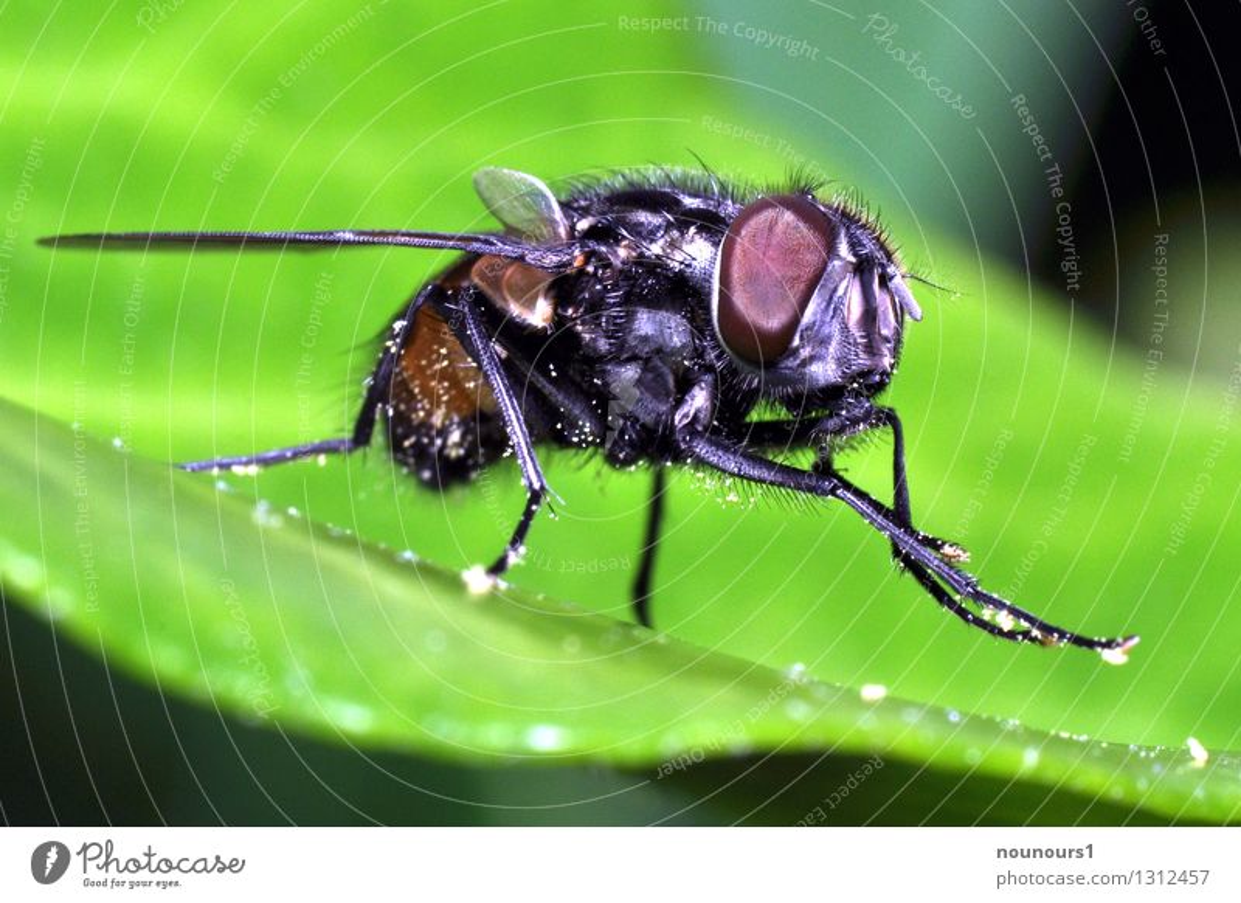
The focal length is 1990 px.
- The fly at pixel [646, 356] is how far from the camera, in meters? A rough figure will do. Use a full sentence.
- The fly at pixel [646, 356] lies at roughly 0.02 m from the camera.
